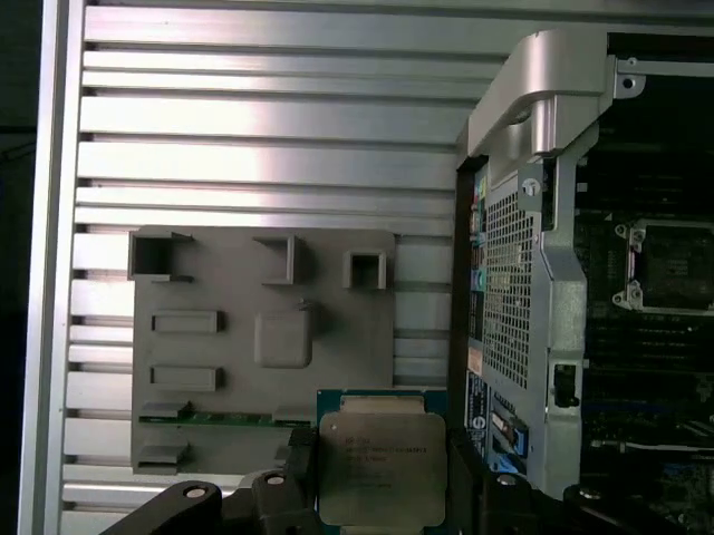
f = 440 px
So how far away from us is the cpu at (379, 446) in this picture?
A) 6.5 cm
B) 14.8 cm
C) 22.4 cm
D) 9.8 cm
B
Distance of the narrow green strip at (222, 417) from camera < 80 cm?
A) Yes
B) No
A
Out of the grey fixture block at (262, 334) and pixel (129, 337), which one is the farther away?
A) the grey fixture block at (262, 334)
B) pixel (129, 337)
B
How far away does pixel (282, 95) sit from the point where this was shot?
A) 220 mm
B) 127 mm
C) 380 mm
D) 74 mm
C
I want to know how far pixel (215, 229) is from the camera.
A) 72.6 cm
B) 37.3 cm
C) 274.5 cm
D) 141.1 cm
B
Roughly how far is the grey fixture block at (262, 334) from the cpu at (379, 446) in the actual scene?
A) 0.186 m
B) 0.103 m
B
